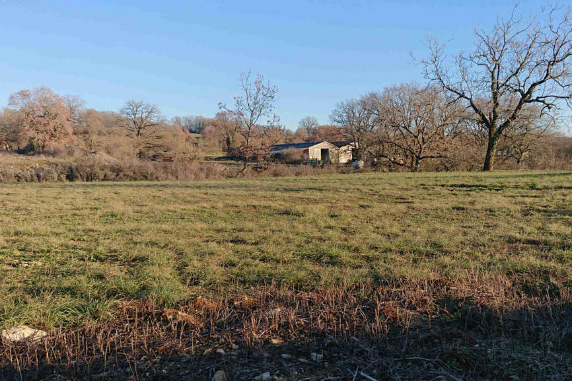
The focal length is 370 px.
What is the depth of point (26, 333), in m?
2.914
